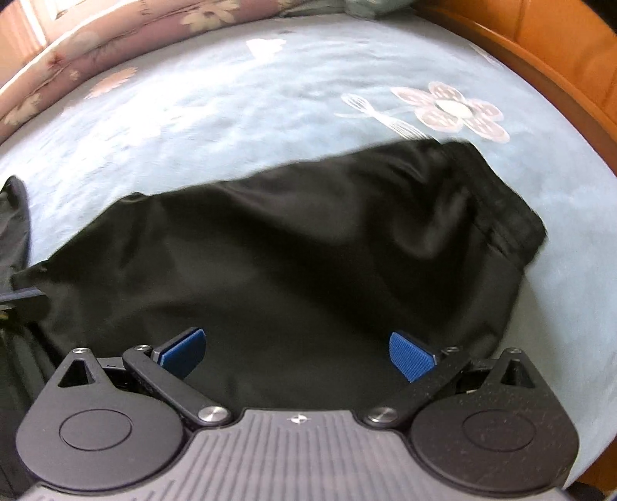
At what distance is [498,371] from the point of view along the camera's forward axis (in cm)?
6.9

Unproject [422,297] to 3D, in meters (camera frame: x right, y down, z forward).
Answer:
(0.077, 0.019, 0.173)

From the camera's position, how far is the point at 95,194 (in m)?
0.269

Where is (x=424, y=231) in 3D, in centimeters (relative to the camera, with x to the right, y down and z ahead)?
(8.1, -2.4, 17.9)

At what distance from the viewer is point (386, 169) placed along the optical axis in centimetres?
18.5

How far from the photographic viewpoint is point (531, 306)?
169 mm

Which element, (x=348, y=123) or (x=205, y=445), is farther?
(x=348, y=123)

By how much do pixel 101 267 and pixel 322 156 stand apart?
8.89 inches

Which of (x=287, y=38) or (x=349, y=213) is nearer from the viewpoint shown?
(x=349, y=213)

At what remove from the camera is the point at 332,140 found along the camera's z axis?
0.881 feet

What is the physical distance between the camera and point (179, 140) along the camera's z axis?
0.958ft

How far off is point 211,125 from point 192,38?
0.531 metres

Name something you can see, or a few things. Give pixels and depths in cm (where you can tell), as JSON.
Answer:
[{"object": "floral brown blanket", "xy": [96, 50]}, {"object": "sheet", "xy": [269, 100], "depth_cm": 31.6}]

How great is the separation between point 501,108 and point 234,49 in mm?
490

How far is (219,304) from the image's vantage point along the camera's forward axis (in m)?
0.186

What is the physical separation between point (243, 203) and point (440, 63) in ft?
1.522

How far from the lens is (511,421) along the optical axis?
0.156 feet

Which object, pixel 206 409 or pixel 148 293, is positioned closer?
pixel 206 409
